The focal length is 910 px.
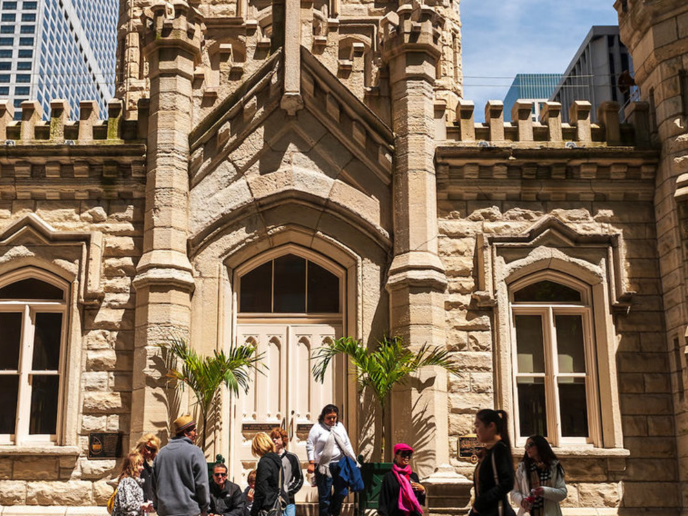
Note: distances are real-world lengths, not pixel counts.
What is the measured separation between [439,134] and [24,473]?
755cm

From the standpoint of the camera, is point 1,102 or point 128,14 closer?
point 1,102

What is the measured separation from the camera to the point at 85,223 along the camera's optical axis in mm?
13072

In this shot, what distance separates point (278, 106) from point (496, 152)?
10.6 feet

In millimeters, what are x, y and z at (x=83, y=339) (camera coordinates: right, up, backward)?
(-3657, -1145, -12592)

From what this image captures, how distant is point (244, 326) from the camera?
13.0 metres

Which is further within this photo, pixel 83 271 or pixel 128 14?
pixel 128 14

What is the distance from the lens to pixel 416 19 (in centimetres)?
1319

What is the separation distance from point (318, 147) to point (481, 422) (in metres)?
7.34

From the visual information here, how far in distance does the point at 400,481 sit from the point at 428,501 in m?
3.55

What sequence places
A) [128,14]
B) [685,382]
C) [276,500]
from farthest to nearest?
[128,14]
[685,382]
[276,500]

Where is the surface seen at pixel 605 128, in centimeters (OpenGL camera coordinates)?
(391, 194, -1379)

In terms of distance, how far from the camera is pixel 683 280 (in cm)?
1244

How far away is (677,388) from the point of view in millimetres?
12527

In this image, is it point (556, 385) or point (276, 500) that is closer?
point (276, 500)

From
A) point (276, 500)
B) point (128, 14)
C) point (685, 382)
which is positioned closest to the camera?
point (276, 500)

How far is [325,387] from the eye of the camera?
41.9ft

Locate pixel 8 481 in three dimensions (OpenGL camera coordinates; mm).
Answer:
(-4554, -3030, -12110)

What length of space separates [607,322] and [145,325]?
6443 mm

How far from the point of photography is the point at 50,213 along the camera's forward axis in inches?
517

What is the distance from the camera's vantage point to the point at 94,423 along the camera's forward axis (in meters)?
12.3

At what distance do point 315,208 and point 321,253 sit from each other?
0.67 metres

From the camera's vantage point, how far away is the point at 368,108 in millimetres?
13182
